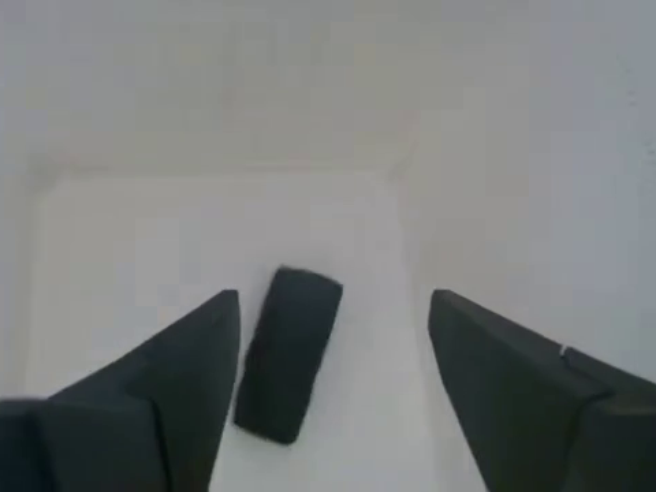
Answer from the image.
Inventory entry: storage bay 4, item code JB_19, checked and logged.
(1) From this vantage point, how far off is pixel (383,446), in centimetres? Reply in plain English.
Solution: Pixel (383,446) appears at a camera distance of 28.3cm.
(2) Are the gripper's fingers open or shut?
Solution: They are open, with a gap between them.
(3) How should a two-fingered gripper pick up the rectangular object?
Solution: Turn the gripper to match the object's tilt and close gently on its two long sides.
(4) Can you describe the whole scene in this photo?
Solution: A dark, rectangular object lies at an angle on a plain white surface that looks like the bottom of a shallow white container. Two dark gripper fingers reach in from the lower left and lower right. Nothing else stands out, and the picture is slightly blurry.
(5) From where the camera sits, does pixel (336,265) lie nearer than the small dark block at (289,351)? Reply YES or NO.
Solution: NO.
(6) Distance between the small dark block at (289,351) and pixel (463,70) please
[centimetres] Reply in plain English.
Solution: The segment joining the small dark block at (289,351) and pixel (463,70) has a length of 18.0cm.
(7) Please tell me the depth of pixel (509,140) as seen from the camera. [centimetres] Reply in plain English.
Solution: The estimated depth of pixel (509,140) from the camera is 21.4cm.
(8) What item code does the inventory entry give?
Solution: JB_19
